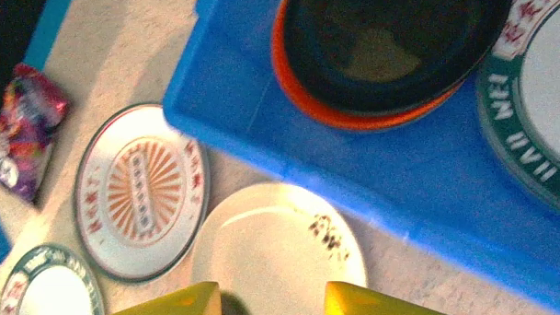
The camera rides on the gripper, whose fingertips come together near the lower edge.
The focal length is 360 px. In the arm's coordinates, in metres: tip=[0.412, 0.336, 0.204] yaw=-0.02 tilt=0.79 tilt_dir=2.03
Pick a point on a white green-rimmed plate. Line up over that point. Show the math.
White green-rimmed plate: at (532, 80)
Spot straight below the gripper: (384, 265)
Gap right in the picture ≈ 0.101 m
Gap up in the picture ≈ 0.110 m
Picture right, in the arm's axes = (cos(yaw), sin(yaw)) = (cos(-0.02), sin(-0.02)) = (1.000, -0.020)
Picture up, in the arm's axes = (-sin(yaw), cos(yaw)) = (0.020, 1.000)
Move = gap right × picture right + gap up × picture up = 0.101 × (1.000, -0.020) + 0.110 × (0.020, 1.000) = (0.103, 0.108) m
Target = tip + move = (0.412, 0.336) + (0.103, 0.108) = (0.515, 0.444) m
Distance to move = √(0.103² + 0.108²) = 0.149 m
Lined up already (within 0.02 m)? 0.149 ≥ 0.02, so no
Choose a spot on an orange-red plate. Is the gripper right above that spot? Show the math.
Orange-red plate: at (339, 114)
Spot straight below the gripper: (384, 265)
Gap right in the picture ≈ -0.015 m
Gap up in the picture ≈ 0.103 m
Picture right, in the arm's axes = (cos(yaw), sin(yaw)) = (cos(-0.02), sin(-0.02)) = (1.000, -0.020)
Picture up, in the arm's axes = (-sin(yaw), cos(yaw)) = (0.020, 1.000)
Move = gap right × picture right + gap up × picture up = -0.015 × (1.000, -0.020) + 0.103 × (0.020, 1.000) = (-0.013, 0.103) m
Target = tip + move = (0.412, 0.336) + (-0.013, 0.103) = (0.399, 0.439) m
Distance to move = √((-0.013)² + 0.103²) = 0.104 m
Lined up (within 0.02 m)? 0.104 ≥ 0.02, so no
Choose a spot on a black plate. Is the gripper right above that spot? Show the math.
Black plate: at (394, 16)
Spot straight below the gripper: (384, 265)
Gap right in the picture ≈ 0.028 m
Gap up in the picture ≈ 0.166 m
Picture right, in the arm's axes = (cos(yaw), sin(yaw)) = (cos(-0.02), sin(-0.02)) = (1.000, -0.020)
Picture up, in the arm's axes = (-sin(yaw), cos(yaw)) = (0.020, 1.000)
Move = gap right × picture right + gap up × picture up = 0.028 × (1.000, -0.020) + 0.166 × (0.020, 1.000) = (0.031, 0.165) m
Target = tip + move = (0.412, 0.336) + (0.031, 0.165) = (0.443, 0.501) m
Distance to move = √(0.031² + 0.165²) = 0.168 m
Lined up (within 0.02 m)? 0.168 ≥ 0.02, so no
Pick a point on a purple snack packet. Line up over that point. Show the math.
Purple snack packet: at (23, 131)
Spot straight below the gripper: (384, 265)
Gap right in the picture ≈ -0.387 m
Gap up in the picture ≈ 0.148 m
Picture right, in the arm's axes = (cos(yaw), sin(yaw)) = (cos(-0.02), sin(-0.02)) = (1.000, -0.020)
Picture up, in the arm's axes = (-sin(yaw), cos(yaw)) = (0.020, 1.000)
Move = gap right × picture right + gap up × picture up = -0.387 × (1.000, -0.020) + 0.148 × (0.020, 1.000) = (-0.384, 0.156) m
Target = tip + move = (0.412, 0.336) + (-0.384, 0.156) = (0.028, 0.492) m
Distance to move = √((-0.384)² + 0.156²) = 0.414 m
Lined up already (within 0.02 m)? 0.414 ≥ 0.02, so no
